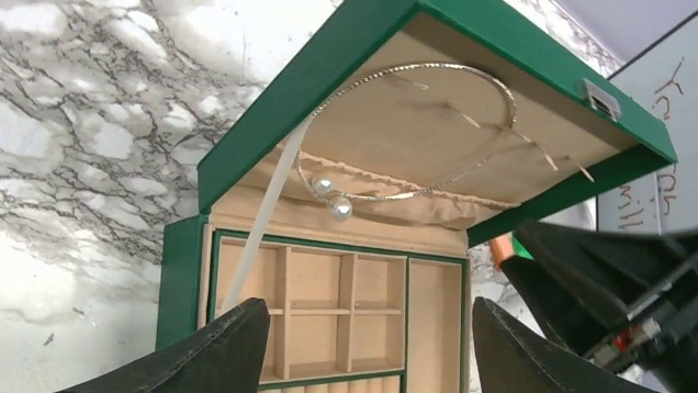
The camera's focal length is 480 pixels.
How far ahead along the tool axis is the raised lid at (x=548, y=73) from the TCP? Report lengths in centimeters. 9.0
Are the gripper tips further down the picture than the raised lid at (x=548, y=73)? yes
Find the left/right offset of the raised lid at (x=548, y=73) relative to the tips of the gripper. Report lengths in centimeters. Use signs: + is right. +6.9
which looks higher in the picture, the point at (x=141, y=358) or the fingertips the fingertips
